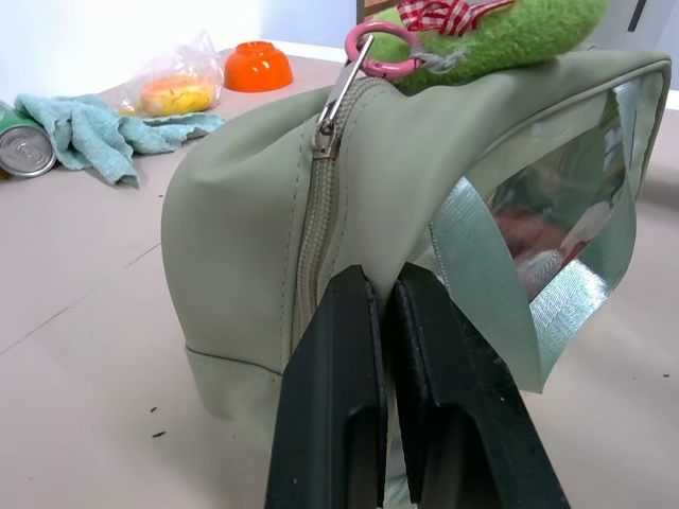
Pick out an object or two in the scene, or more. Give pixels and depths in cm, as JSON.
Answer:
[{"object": "zipper slider", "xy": [329, 129], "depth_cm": 10.3}]

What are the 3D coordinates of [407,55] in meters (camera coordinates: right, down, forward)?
(0.019, -0.055, 0.115)

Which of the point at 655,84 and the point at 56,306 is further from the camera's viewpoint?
the point at 56,306

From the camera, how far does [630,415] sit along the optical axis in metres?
0.20

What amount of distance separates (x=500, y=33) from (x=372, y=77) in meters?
0.03

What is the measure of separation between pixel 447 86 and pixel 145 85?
52.7 cm

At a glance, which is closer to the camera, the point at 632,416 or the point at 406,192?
the point at 406,192

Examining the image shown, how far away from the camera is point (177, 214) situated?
130 mm

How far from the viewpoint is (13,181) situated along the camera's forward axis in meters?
0.41

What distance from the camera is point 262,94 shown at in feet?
1.98

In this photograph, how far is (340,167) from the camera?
102 millimetres

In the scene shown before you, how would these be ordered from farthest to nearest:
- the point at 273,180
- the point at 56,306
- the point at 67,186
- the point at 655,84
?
the point at 67,186
the point at 56,306
the point at 655,84
the point at 273,180

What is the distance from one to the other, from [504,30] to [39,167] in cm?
46.8

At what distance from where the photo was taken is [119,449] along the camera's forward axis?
0.650 ft

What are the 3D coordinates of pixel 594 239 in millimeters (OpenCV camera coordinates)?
(119, -8, 193)

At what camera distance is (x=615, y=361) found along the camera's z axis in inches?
8.81

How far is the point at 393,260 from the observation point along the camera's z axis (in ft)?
0.29
